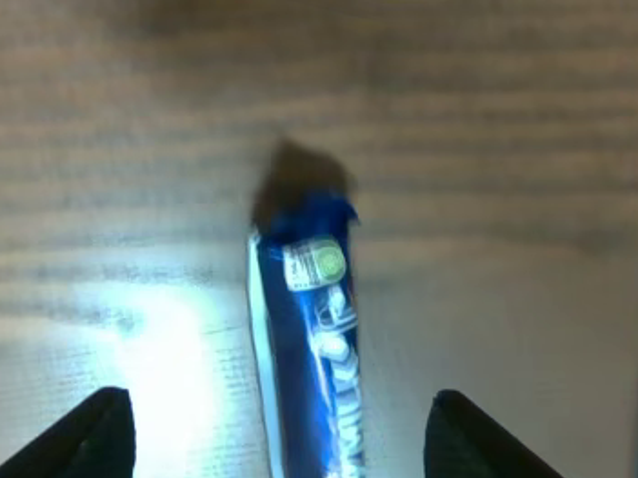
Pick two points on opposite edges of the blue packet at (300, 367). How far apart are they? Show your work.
Actual size ≈ 3.1 cm
Endpoints: (261, 369), (359, 364)
Apparent size = √((359 − 261)² + (369 − 364)²) = 98 px
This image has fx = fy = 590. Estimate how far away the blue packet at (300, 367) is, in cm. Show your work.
Distance from the camera = focal length × actual size ÷ apparent size = 590 × 3.1 ÷ 98 = 18.7 cm
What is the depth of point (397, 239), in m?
0.198
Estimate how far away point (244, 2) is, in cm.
17.6
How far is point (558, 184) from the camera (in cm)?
19.9
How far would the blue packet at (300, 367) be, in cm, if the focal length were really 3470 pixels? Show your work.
Distance from the camera = focal length × actual size ÷ apparent size = 3470 × 3.1 ÷ 98 = 109.8 cm
